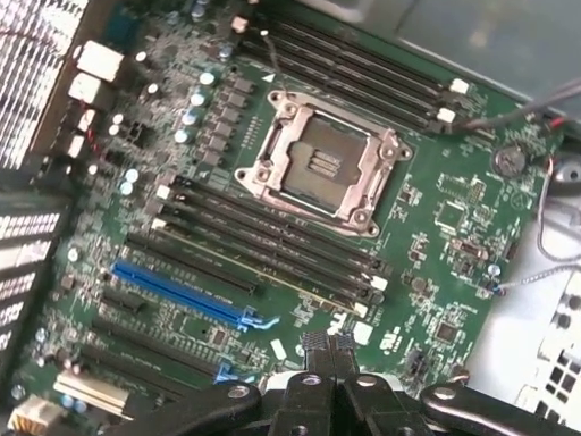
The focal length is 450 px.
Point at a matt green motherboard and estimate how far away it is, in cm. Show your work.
Location: (279, 189)
Endpoints: (85, 173), (480, 328)
Size in the image = √((480 − 85)² + (328 − 173)²) = 424 px
Physical size ≈ 28.7 cm
Distance = focal length × physical size / size in the image = 450 × 28.7 / 424 = 30.5 cm
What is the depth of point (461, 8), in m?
0.23
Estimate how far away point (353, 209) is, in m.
0.30
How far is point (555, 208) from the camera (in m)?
0.32
